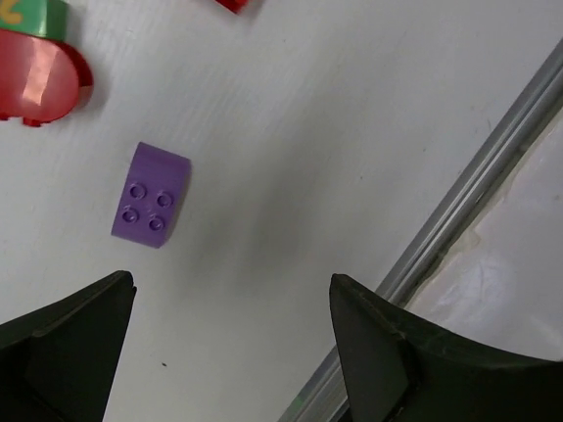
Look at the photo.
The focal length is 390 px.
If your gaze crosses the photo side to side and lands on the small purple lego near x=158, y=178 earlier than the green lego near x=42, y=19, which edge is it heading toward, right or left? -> left
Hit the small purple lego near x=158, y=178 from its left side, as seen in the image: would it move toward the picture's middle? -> yes
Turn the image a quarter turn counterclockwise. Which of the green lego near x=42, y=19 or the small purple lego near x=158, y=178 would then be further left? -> the green lego
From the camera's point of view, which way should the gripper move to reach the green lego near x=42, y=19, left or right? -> left
